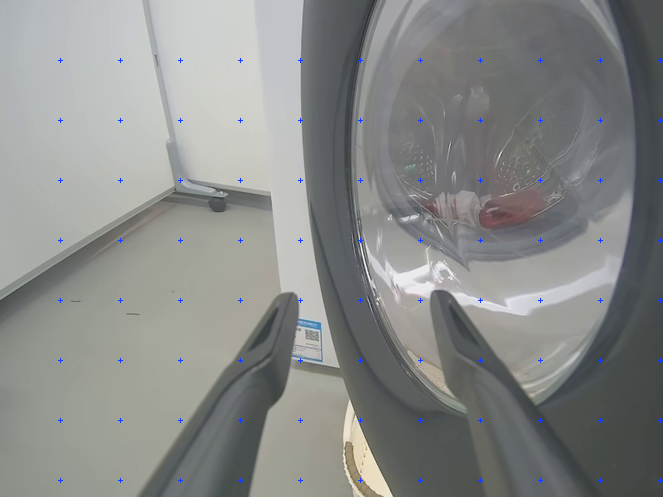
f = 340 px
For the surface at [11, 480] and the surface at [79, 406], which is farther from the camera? The surface at [79, 406].
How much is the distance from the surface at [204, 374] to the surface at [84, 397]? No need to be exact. 15 cm.
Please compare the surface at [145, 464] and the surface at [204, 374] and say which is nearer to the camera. The surface at [145, 464].
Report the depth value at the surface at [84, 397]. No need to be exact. 45 cm.
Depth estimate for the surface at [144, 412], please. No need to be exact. 46 cm.
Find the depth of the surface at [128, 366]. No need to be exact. 50 cm.
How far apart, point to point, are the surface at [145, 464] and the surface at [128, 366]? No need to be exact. 15 cm.
